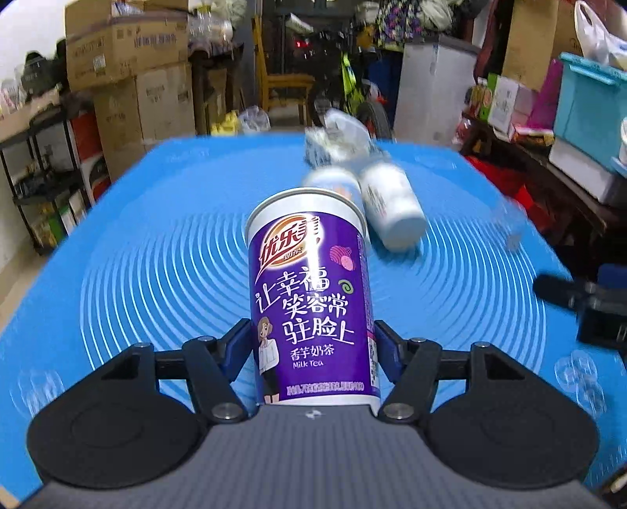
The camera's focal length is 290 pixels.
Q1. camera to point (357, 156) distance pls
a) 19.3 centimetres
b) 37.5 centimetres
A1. b

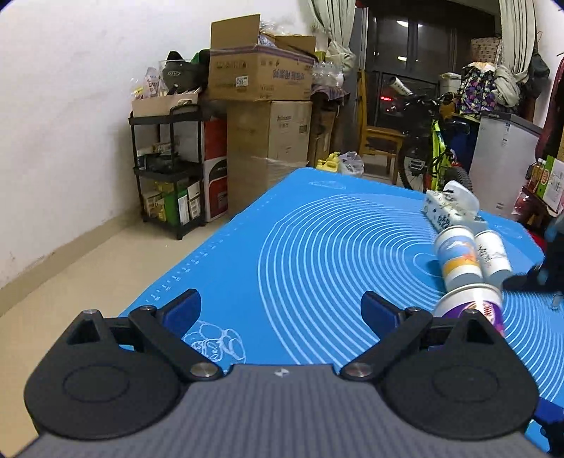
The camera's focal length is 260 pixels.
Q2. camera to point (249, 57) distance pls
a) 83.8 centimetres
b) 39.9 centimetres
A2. a

